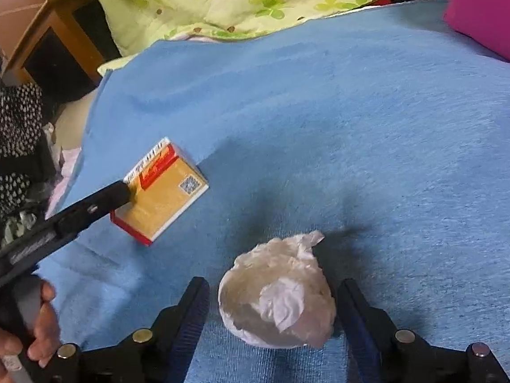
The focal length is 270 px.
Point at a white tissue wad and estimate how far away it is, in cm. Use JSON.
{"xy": [277, 300], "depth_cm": 10.8}
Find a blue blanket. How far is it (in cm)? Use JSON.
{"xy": [457, 186], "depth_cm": 14.0}
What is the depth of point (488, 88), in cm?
16.7
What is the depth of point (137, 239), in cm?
23.3
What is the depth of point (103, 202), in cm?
17.8
